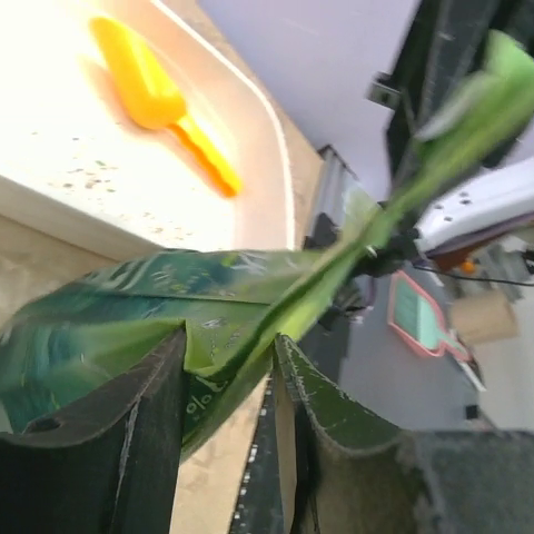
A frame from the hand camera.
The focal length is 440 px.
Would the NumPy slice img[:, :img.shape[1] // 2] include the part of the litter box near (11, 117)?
yes

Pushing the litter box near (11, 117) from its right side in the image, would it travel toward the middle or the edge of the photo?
the edge

